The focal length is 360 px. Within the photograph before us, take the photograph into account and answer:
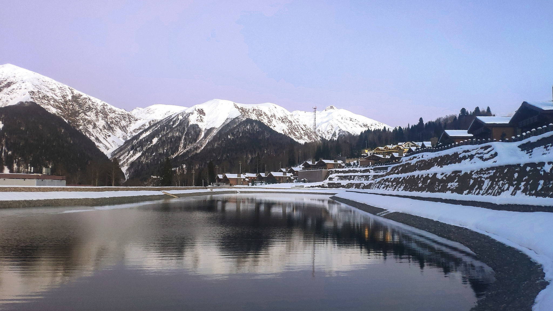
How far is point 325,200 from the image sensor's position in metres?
63.2

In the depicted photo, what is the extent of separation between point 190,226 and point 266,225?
5521 mm

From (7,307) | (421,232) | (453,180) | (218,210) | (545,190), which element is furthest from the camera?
(218,210)

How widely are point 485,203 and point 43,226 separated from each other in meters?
29.1

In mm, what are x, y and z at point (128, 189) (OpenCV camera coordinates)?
(-29510, 6698, 72438)

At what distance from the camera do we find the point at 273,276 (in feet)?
39.8

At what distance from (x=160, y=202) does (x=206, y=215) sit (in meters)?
26.1

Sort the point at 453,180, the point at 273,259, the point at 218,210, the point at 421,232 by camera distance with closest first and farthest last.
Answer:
the point at 273,259 < the point at 421,232 < the point at 453,180 < the point at 218,210

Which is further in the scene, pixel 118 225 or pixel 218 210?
pixel 218 210

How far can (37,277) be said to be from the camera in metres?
11.5

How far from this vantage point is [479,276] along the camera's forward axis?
41.0ft

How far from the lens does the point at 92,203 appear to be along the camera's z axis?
50344mm

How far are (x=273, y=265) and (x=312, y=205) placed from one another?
36595 millimetres

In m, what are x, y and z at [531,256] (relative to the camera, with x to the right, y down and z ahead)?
(9.33, 3.70, 13.31)

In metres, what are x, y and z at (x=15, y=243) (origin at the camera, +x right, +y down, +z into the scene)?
(-12.54, 4.23, 17.45)

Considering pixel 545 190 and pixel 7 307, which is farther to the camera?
pixel 545 190

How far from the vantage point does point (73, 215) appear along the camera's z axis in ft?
107

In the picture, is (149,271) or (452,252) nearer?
(149,271)

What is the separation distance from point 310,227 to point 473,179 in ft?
46.4

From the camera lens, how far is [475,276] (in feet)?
40.9

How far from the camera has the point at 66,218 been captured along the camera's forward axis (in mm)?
29375

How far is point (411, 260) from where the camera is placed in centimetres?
1492

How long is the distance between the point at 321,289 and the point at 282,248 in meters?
6.69
